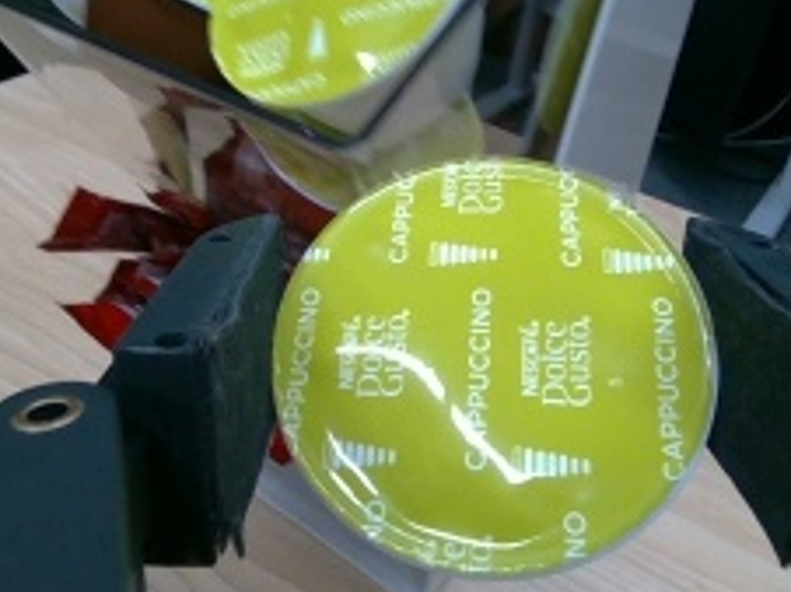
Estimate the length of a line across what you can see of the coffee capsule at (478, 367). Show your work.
Actual size ≈ 5.1 cm
Edges: (271, 367), (715, 367)
Apparent size = 715 - 271 = 444 px
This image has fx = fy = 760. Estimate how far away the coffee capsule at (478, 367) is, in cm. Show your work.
Distance from the camera = focal length * actual size / apparent size = 760 * 5.1 / 444 = 8.7 cm
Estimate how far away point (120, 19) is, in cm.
15.9
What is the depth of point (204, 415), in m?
0.072
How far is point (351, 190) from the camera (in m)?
0.143
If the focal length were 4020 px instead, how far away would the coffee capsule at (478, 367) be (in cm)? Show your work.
Distance from the camera = focal length * actual size / apparent size = 4020 * 5.1 / 444 = 46.2 cm
